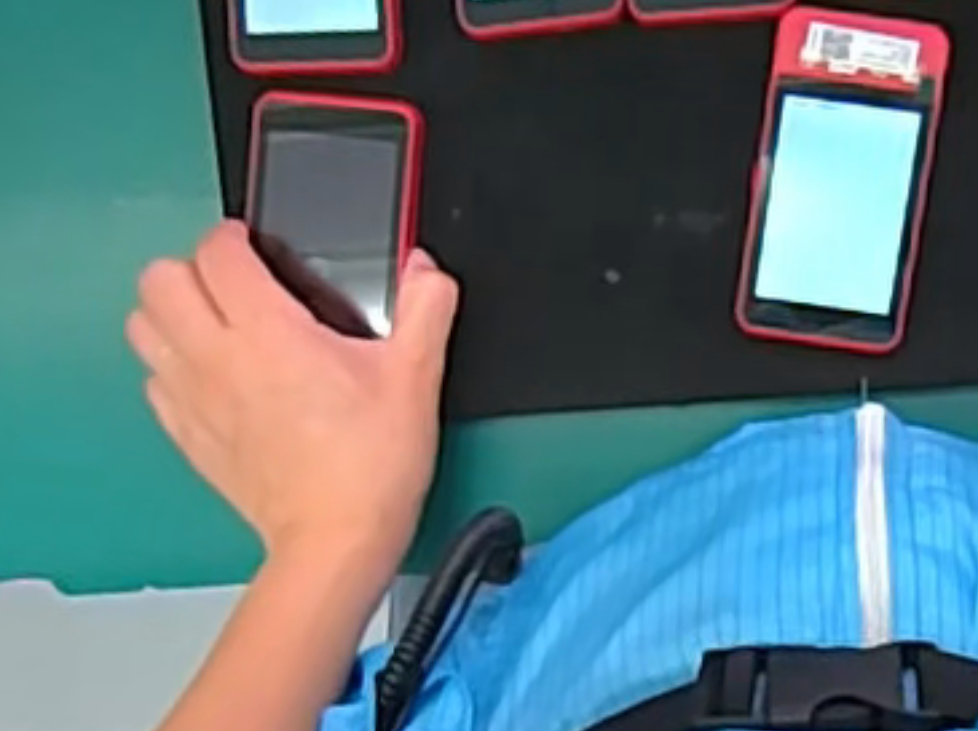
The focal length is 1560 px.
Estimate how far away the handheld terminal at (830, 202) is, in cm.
57.2
